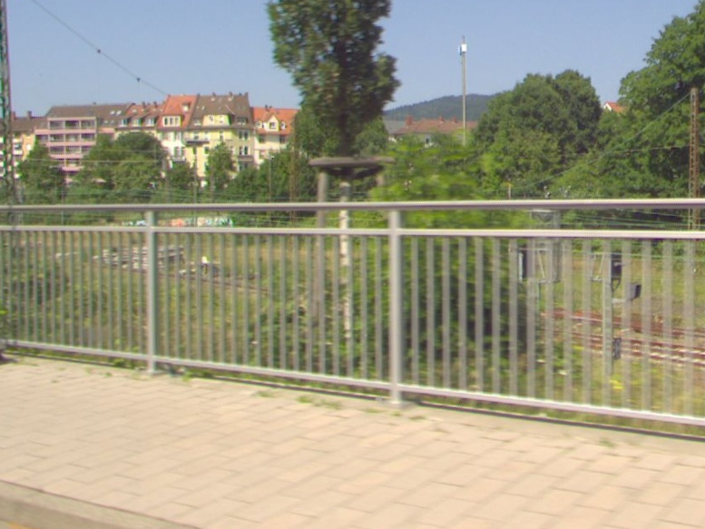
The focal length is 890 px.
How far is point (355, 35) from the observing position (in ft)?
25.6

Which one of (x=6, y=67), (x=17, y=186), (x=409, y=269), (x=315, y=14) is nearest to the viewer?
(x=409, y=269)

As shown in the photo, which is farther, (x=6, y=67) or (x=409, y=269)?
(x=6, y=67)

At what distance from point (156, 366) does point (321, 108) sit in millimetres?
2428

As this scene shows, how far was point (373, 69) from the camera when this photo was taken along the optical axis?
7.90m

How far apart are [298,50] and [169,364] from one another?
2.82 m

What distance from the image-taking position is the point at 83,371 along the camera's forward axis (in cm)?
776

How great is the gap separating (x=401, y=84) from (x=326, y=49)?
2.63 ft

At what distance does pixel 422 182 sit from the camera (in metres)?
7.25

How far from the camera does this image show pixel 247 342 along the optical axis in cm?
696

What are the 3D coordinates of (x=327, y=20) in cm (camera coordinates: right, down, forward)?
(-19, -201, 772)

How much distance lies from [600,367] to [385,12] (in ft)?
112

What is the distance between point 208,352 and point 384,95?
2611 mm

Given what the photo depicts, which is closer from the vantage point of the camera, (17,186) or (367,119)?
(367,119)

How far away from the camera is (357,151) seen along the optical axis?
8.34 meters

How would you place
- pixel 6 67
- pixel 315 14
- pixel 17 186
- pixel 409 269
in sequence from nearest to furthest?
pixel 409 269 < pixel 315 14 < pixel 6 67 < pixel 17 186

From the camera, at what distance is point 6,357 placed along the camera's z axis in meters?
8.77

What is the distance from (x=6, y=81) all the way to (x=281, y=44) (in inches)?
92.2

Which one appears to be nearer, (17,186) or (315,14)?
(315,14)

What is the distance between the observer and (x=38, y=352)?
9505mm

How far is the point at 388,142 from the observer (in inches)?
292

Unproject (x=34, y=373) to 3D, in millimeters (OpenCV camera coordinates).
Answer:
(-2450, 813, 7900)

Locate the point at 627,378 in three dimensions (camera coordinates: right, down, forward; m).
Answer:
(11.19, 4.54, 35.28)
